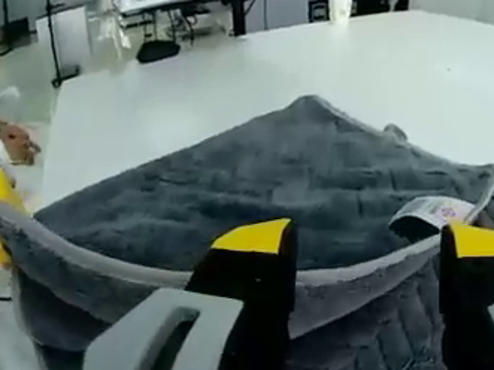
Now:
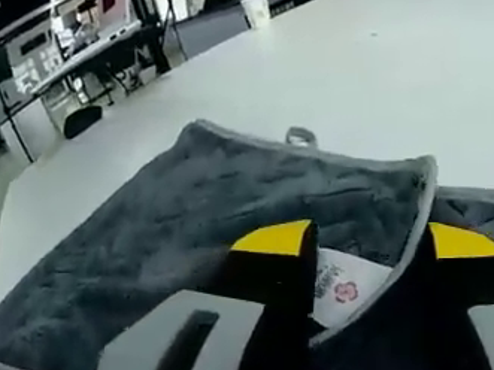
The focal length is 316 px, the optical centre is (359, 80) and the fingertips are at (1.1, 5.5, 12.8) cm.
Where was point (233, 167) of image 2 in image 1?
[346, 139]
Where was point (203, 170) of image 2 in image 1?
[320, 134]
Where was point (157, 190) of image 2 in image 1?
[277, 138]
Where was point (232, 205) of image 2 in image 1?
[348, 164]
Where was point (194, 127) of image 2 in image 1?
[309, 100]
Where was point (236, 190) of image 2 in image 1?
[351, 155]
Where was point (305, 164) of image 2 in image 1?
[404, 151]
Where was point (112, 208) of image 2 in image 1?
[226, 142]
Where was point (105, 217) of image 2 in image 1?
[218, 147]
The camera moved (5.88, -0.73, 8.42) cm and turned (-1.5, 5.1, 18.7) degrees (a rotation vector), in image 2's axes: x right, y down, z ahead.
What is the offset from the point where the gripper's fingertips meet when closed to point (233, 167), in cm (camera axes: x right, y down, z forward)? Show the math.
In image 1: (346, 139)
Lens distortion: too large to triangulate
Depth by eye ≈ 18.6 cm
Right of the camera ≈ -8.1 cm
Down from the camera ≈ 5.6 cm
Offset = (right, down, depth) − fingertips = (-8.1, 5.6, 18.6) − (1.1, 5.5, 12.8) = (-9.2, 0.1, 5.8) cm
If I closed now, would that point be between the fingertips? no
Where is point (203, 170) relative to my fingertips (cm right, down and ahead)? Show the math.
In image 1: (320, 134)
Lens distortion: too large to triangulate
Depth by eye ≈ 18.8 cm
Right of the camera ≈ -10.5 cm
Down from the camera ≈ 6.1 cm
Offset = (right, down, depth) − fingertips = (-10.5, 6.1, 18.8) − (1.1, 5.5, 12.8) = (-11.6, 0.6, 6.0) cm
If I closed now, would that point be between the fingertips? no
